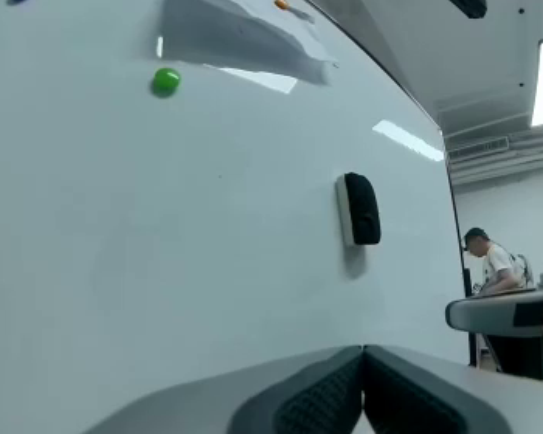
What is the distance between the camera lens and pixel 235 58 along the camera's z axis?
313 mm

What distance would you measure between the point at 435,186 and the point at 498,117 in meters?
3.678

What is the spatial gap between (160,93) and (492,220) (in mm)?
4413

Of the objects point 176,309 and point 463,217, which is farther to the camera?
point 463,217

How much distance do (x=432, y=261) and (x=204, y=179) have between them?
1.605ft

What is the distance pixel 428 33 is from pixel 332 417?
121.26 inches

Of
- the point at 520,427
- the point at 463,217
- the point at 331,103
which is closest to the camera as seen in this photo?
the point at 520,427

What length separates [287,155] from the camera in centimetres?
31.5

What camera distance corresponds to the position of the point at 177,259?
0.222m

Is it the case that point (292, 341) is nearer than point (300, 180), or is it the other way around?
point (292, 341)

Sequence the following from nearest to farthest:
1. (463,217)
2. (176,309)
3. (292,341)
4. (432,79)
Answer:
(176,309)
(292,341)
(432,79)
(463,217)

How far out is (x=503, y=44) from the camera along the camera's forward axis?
4.634 feet

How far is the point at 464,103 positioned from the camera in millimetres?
2371

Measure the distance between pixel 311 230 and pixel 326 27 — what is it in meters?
0.495

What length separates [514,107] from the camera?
6.607 ft

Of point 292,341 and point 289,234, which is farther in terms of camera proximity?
point 289,234

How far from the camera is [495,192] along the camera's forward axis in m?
2.722

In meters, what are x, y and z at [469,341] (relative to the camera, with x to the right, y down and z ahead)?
(0.552, 0.378, 0.457)

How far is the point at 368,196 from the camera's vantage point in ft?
1.061

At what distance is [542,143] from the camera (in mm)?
1976

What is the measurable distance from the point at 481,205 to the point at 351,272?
4245 millimetres

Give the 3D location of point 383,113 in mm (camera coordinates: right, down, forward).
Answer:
(252, -256, 490)

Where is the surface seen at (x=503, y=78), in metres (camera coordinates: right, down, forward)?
(2.727, -1.932, 1.754)
